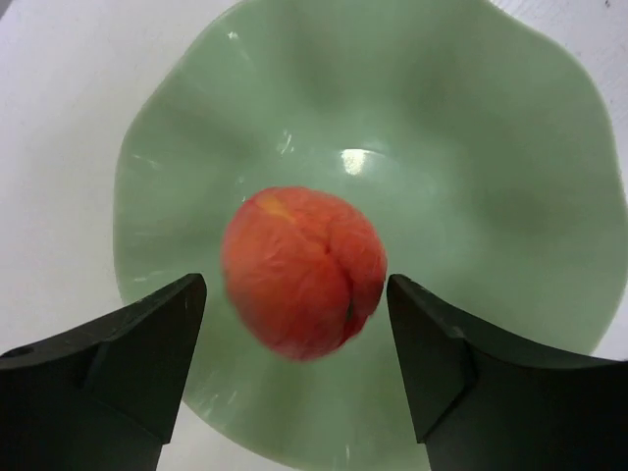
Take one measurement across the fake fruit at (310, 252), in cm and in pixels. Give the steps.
Real span ≈ 5.9 cm
Edges: (255, 336), (344, 202)
Span in the image = sqrt((344 - 255)^2 + (336 - 202)^2) = 161 px
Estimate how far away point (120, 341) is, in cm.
8.7
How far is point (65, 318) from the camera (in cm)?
26.8
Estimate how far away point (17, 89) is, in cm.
24.9
